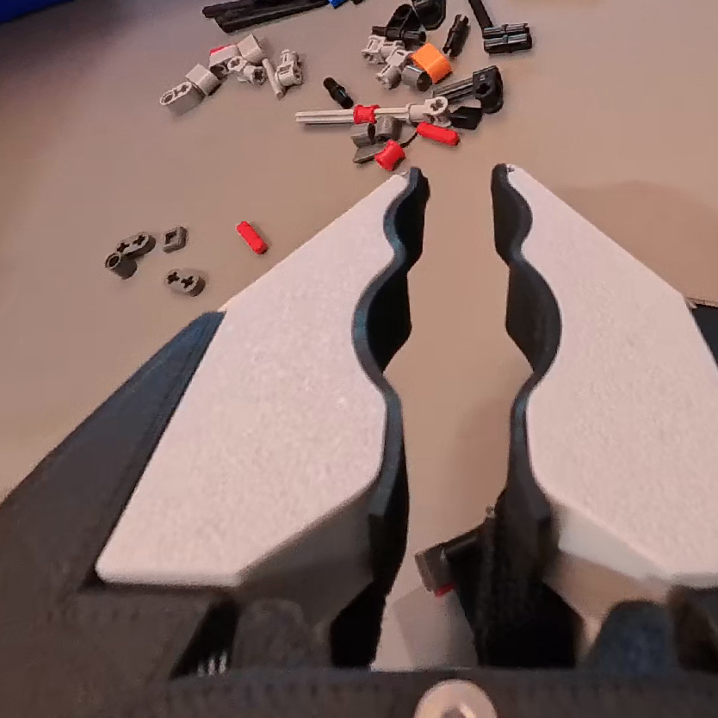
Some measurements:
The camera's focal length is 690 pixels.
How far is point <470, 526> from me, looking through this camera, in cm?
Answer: 17.2cm.
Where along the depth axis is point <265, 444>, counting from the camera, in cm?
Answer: 8.0cm.
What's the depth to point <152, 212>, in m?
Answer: 0.275m.
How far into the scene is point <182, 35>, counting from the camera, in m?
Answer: 0.316m.
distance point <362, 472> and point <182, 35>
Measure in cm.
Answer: 30.2cm.
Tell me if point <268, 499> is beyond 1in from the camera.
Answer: Yes.
